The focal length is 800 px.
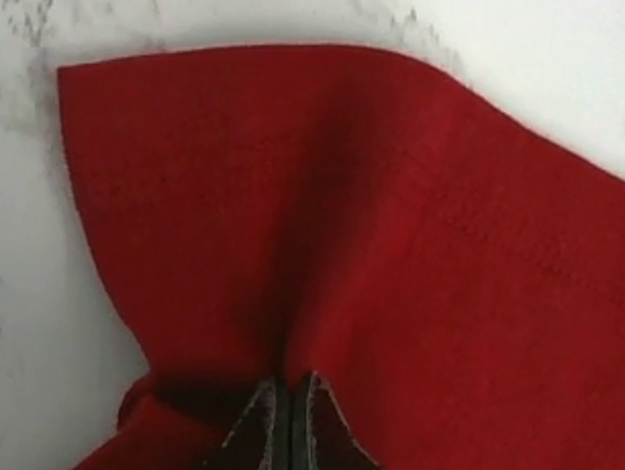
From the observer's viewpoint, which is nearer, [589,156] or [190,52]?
[190,52]

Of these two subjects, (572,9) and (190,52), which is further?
(572,9)

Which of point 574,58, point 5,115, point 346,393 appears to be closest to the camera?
point 5,115

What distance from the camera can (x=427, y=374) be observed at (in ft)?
0.53

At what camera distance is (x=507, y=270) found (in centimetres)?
16.7

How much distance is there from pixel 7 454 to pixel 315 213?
6.7 centimetres

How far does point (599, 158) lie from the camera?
0.18m

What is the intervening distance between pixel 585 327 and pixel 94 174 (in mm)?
111

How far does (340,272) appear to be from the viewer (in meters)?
0.15

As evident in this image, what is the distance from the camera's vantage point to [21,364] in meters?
0.13

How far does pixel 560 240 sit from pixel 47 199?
0.11 metres

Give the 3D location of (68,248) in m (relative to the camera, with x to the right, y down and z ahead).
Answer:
(-0.040, 0.002, 0.131)

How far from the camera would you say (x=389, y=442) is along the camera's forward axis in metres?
0.16

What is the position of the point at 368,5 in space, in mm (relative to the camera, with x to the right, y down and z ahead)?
(10, -42, 151)

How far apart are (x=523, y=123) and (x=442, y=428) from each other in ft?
0.21

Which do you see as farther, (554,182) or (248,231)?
(554,182)

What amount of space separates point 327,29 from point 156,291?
0.185ft

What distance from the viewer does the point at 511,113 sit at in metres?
0.17

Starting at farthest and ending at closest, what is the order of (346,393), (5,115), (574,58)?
1. (574,58)
2. (346,393)
3. (5,115)

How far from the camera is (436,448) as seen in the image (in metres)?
0.16

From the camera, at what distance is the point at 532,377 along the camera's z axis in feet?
0.57

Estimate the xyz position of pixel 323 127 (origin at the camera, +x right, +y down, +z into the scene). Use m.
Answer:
(0.002, -0.019, 0.146)
